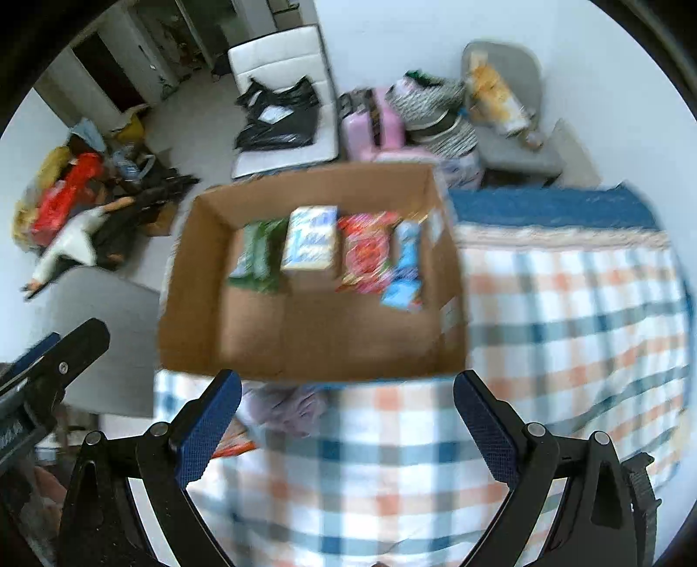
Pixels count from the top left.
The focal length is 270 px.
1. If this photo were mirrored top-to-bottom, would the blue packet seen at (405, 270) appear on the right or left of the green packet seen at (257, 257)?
right
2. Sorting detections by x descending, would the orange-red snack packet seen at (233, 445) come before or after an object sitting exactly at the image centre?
after
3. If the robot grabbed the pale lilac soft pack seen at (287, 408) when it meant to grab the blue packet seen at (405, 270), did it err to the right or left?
left
